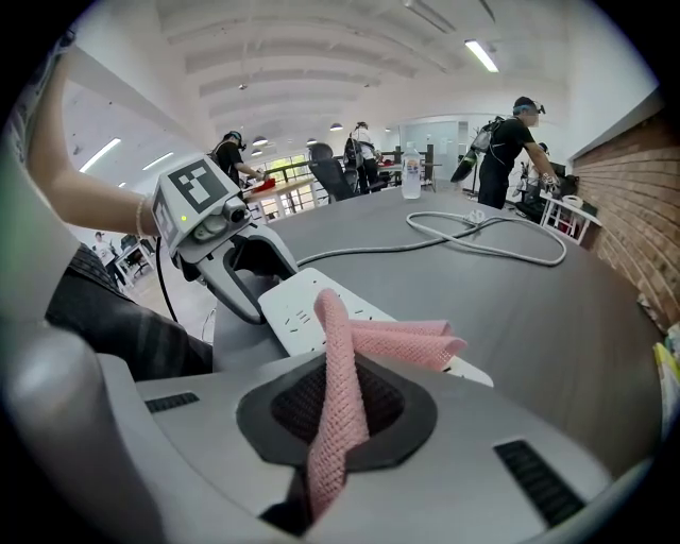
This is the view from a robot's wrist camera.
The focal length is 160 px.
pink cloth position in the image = (404, 343)
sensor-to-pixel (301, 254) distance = 31.1 cm
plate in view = no
